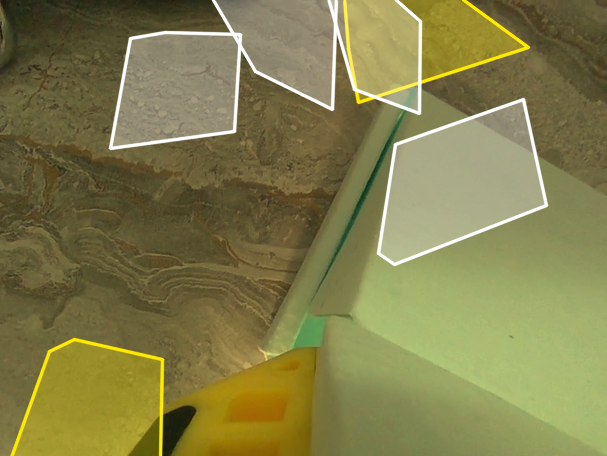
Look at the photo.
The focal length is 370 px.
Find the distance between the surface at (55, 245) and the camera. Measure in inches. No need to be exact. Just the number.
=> 5
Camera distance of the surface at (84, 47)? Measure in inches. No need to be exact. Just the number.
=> 6
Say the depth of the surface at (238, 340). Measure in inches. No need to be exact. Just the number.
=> 5
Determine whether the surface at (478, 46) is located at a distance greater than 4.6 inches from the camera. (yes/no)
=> Yes
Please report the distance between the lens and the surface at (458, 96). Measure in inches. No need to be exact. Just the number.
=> 7
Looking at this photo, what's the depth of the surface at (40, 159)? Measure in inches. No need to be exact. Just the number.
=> 6
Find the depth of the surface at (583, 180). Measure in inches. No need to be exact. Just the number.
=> 7
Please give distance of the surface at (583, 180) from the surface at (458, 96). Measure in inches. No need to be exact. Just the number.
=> 3
